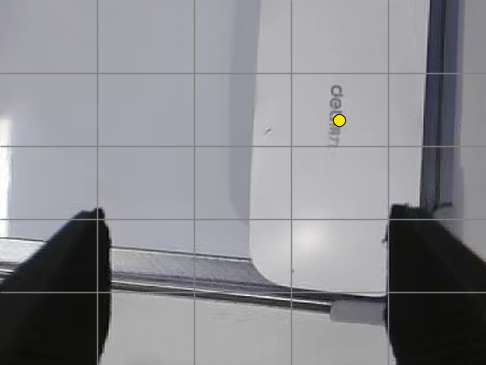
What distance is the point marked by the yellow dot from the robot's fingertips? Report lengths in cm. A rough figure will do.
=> Approximately 12cm.
